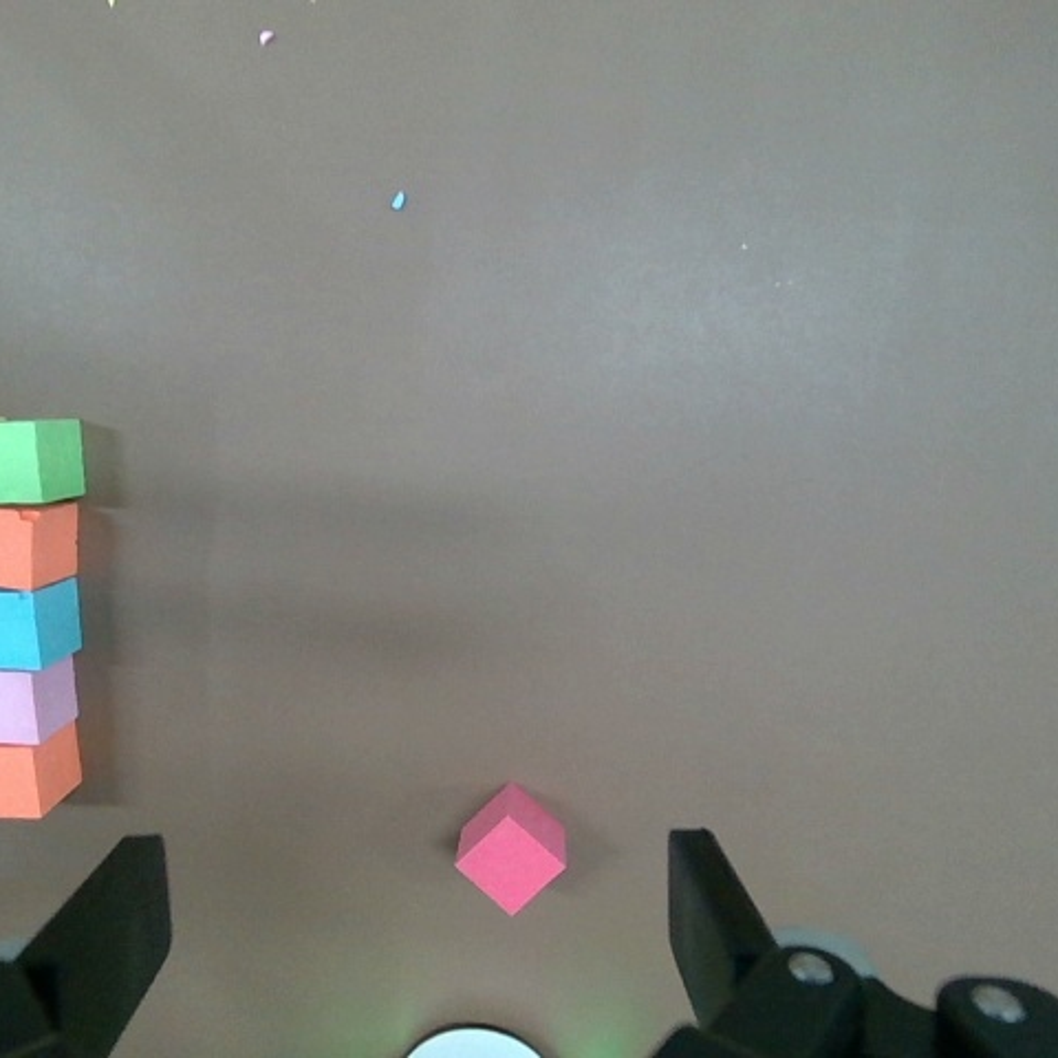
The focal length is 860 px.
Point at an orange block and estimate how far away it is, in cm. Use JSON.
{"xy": [14, 781], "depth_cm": 65.8}
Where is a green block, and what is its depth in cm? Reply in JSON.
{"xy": [27, 461], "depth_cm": 61.3}
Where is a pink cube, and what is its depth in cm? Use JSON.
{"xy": [512, 838], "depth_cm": 63.2}
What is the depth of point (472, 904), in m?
0.711
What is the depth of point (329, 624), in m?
0.680
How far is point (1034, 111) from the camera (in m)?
0.570
